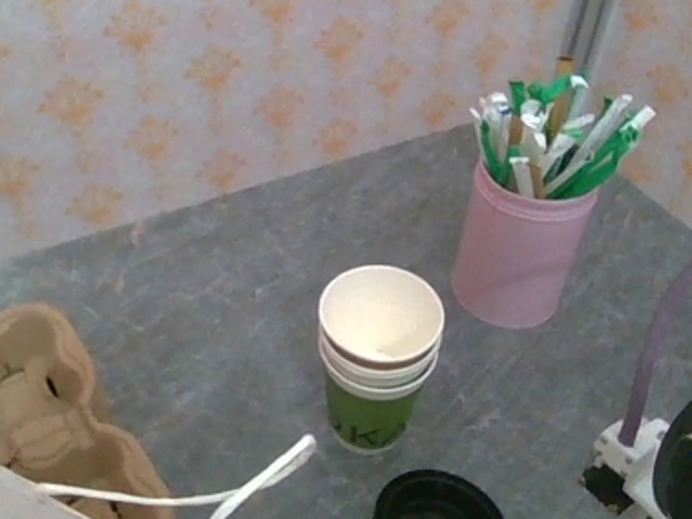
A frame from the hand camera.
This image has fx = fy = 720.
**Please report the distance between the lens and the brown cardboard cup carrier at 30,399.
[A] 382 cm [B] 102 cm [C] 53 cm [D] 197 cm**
[C] 53 cm

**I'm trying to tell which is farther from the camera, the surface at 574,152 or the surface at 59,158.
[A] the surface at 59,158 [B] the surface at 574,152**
[A] the surface at 59,158

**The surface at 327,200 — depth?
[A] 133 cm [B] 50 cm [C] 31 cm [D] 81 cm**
[D] 81 cm

